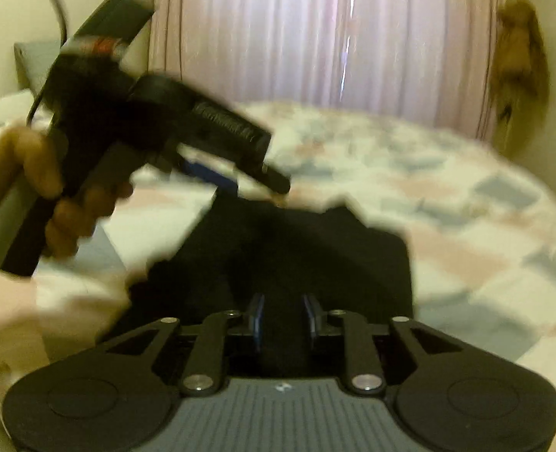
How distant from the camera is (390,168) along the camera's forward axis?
2.119 feet

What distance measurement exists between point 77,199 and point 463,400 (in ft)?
0.68

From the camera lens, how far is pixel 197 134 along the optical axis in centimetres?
15.3

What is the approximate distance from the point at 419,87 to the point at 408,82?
0.08m

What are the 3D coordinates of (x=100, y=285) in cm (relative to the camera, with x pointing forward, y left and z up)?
(25.2, 18.4, -6.1)

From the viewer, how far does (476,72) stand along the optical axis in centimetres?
143.3

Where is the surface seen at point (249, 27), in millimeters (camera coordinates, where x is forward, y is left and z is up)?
(1649, 206, 1382)

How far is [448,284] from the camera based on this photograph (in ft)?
0.95

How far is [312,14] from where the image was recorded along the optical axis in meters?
1.53

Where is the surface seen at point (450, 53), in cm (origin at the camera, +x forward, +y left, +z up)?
(143.8, -116.6, 118.5)

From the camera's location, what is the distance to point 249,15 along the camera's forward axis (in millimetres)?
1601

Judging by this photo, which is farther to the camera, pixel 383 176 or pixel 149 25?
pixel 149 25

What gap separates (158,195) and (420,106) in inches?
74.24

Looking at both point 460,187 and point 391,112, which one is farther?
point 391,112

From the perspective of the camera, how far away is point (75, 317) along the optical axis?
20.8 centimetres

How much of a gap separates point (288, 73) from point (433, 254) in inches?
71.35

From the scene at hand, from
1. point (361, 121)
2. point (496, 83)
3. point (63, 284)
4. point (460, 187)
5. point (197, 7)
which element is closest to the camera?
point (63, 284)

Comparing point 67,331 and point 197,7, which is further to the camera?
point 197,7

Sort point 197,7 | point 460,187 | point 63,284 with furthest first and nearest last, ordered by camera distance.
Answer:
point 197,7
point 460,187
point 63,284

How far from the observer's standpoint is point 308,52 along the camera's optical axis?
168.0 cm

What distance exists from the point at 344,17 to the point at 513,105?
1.32 metres

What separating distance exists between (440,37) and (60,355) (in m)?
2.25

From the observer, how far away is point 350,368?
0.06 m
